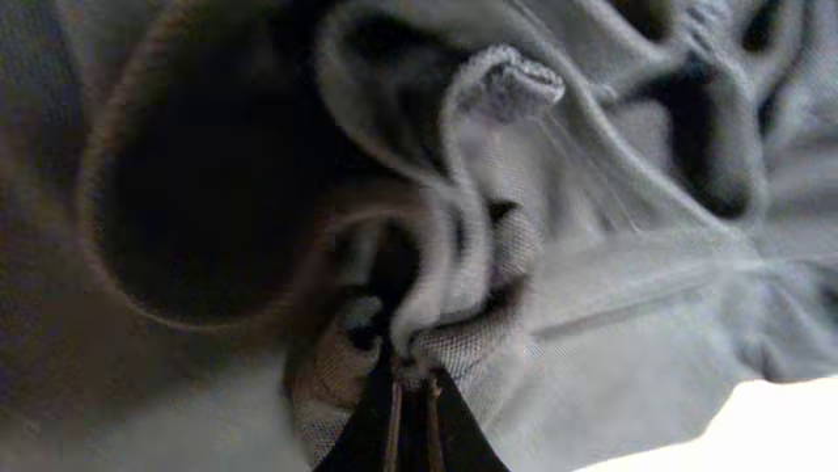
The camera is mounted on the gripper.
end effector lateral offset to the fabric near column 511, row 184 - 0.024m to the right
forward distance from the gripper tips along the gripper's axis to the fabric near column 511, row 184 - 0.032m
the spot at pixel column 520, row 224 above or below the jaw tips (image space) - above
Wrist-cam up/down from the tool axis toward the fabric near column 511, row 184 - up
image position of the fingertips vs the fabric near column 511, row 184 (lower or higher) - lower
